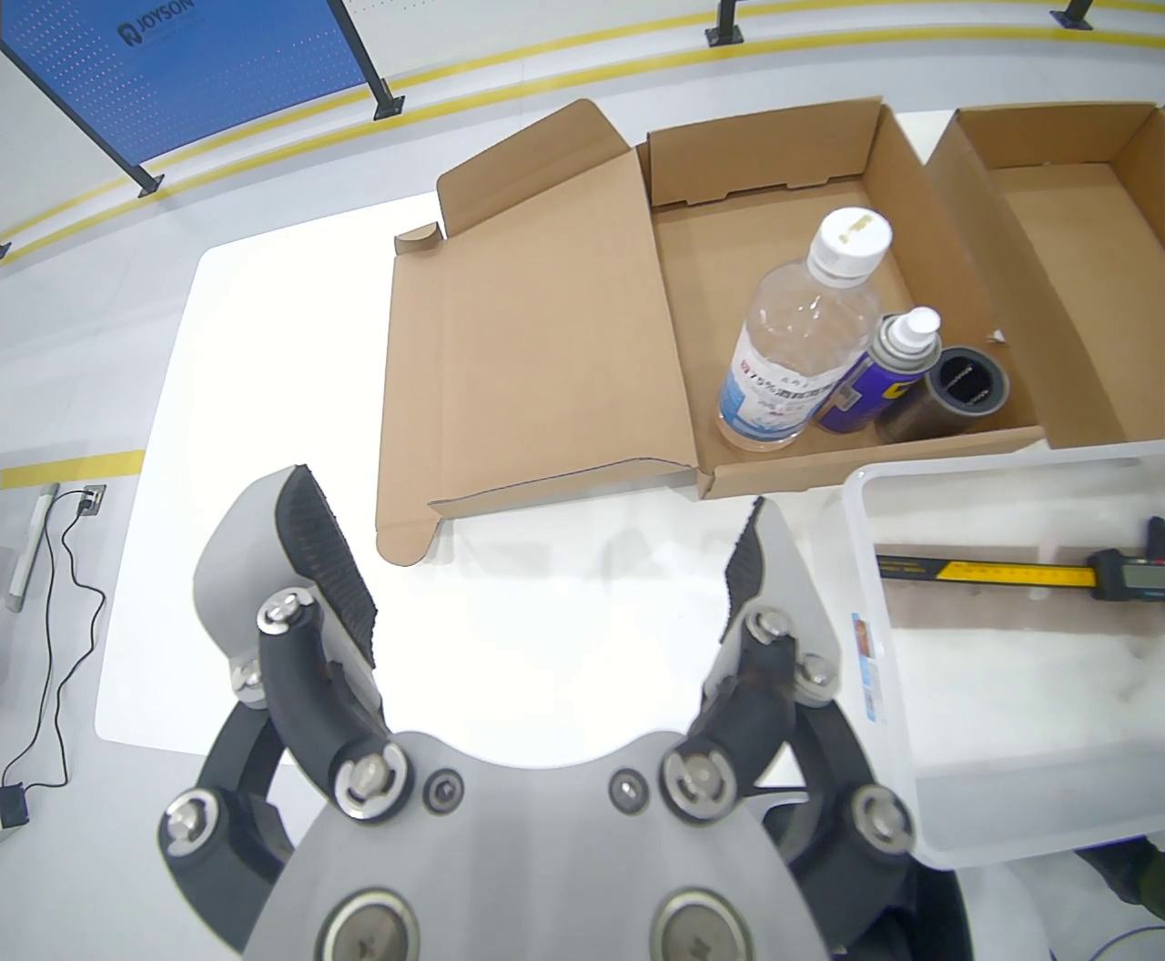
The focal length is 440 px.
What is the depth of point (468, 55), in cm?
174.2
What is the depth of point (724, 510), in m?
0.34
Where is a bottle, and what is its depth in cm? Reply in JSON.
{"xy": [815, 311], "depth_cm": 21.2}
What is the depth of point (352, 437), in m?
0.42
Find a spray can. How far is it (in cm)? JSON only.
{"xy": [904, 348], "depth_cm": 24.4}
